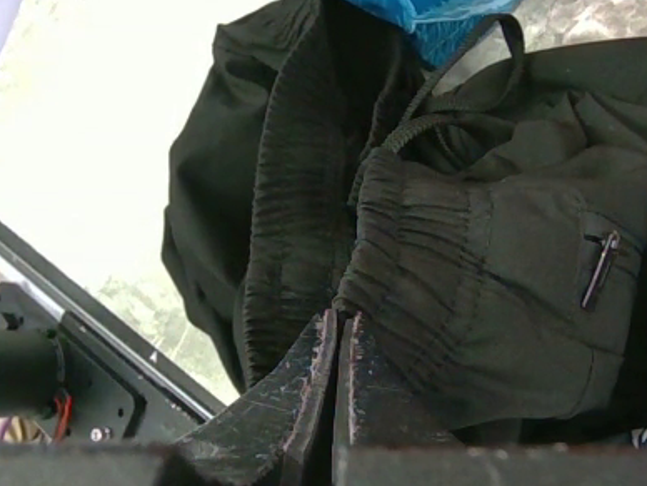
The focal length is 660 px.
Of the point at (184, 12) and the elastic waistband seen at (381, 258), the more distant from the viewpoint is the point at (184, 12).
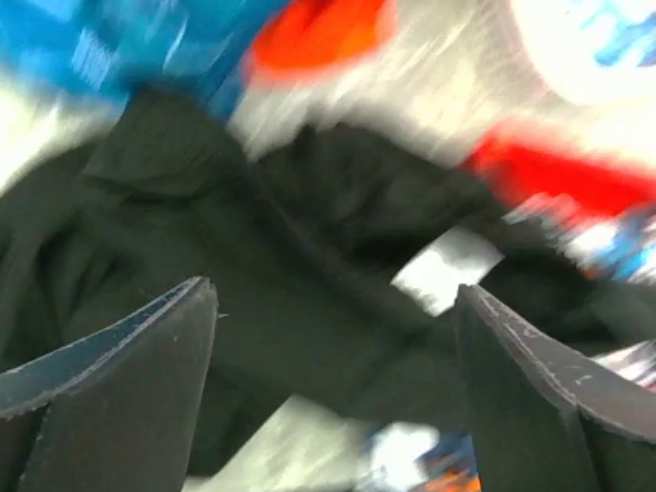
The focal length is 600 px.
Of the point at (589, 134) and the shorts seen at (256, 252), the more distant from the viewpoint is the point at (589, 134).
